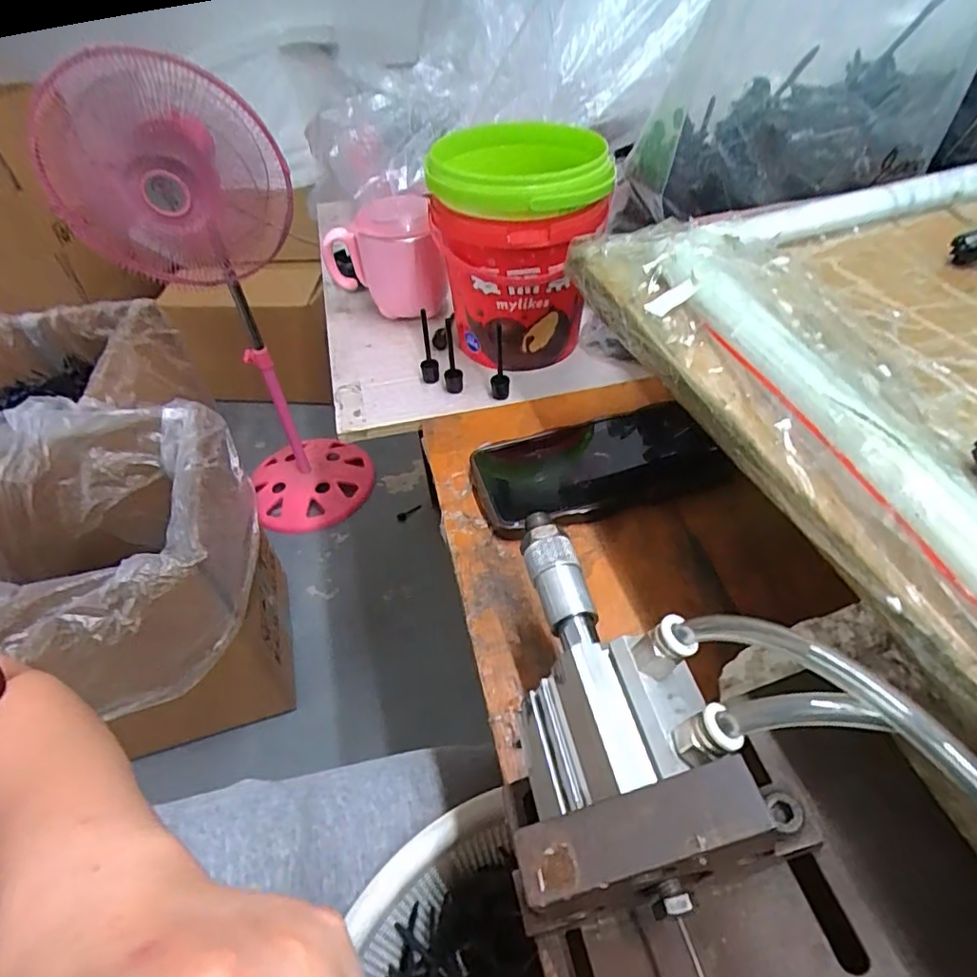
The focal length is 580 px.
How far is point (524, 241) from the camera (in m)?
0.408
